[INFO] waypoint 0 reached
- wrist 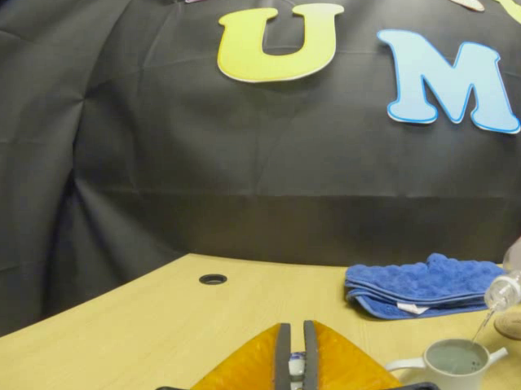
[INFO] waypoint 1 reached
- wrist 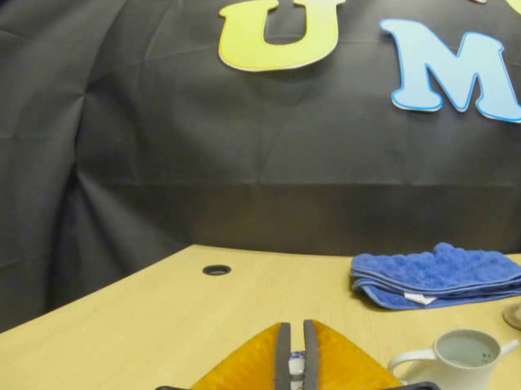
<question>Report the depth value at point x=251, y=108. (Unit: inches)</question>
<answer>22.3</answer>
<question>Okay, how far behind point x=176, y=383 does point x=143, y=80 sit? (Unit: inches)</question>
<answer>17.1</answer>
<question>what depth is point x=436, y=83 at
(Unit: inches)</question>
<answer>18.4</answer>
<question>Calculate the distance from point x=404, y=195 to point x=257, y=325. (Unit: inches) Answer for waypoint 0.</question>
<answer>17.1</answer>
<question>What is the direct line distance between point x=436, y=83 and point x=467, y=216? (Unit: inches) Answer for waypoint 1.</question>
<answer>14.8</answer>
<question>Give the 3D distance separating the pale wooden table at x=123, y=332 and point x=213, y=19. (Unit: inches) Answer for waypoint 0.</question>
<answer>34.1</answer>
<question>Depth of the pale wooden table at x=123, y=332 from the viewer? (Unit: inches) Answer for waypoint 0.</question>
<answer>10.3</answer>
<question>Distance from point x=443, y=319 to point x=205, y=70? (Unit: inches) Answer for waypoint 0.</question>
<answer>30.7</answer>
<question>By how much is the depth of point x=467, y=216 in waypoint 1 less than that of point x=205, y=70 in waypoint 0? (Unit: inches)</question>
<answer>4.7</answer>
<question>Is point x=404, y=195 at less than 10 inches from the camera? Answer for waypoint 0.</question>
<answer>no</answer>
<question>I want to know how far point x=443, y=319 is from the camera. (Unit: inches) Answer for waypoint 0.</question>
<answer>11.0</answer>
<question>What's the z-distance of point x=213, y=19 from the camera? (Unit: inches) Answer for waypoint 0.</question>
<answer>23.9</answer>
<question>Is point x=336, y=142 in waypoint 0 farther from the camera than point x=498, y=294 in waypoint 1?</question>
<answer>yes</answer>
